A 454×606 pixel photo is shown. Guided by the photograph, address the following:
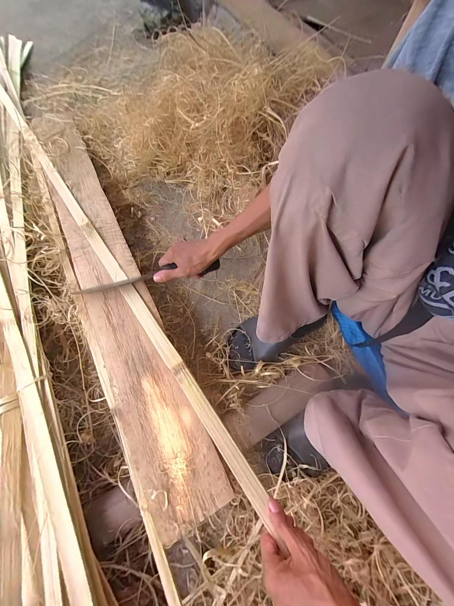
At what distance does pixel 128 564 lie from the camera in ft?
1.426

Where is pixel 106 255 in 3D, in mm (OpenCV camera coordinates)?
(-272, -108, 554)

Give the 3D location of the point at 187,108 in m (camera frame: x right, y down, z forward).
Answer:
(-0.104, -0.510, 0.637)

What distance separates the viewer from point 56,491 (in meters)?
0.404

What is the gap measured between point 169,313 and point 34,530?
41.7 cm

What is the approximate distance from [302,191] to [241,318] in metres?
0.446

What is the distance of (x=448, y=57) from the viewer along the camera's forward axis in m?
0.182

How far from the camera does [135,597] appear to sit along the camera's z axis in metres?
0.426

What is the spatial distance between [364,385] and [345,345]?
0.317 feet

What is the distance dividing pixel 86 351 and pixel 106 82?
97.8 cm

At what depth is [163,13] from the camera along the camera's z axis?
0.928 meters

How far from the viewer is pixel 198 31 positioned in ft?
2.717

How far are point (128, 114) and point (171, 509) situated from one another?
2.846 ft

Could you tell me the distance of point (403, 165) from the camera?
14.2 cm

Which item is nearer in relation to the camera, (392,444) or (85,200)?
(392,444)

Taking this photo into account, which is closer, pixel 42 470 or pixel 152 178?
pixel 42 470

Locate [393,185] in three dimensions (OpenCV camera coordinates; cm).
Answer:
(9.9, -7.0, 14.9)

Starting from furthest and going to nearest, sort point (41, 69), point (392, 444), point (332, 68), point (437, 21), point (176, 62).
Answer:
point (41, 69) > point (176, 62) > point (332, 68) > point (392, 444) > point (437, 21)

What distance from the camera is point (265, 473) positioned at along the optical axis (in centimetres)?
50.0

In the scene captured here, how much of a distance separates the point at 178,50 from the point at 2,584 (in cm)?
125.9

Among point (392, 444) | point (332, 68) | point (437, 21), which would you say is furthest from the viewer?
point (332, 68)

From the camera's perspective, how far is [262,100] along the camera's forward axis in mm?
581

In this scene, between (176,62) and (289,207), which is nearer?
(289,207)
